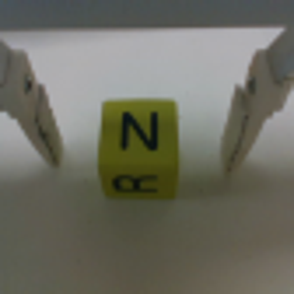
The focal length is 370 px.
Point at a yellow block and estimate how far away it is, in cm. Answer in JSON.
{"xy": [138, 145], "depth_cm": 15.4}
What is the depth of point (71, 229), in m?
0.17
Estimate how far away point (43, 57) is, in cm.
22.8
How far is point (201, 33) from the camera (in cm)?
23.9
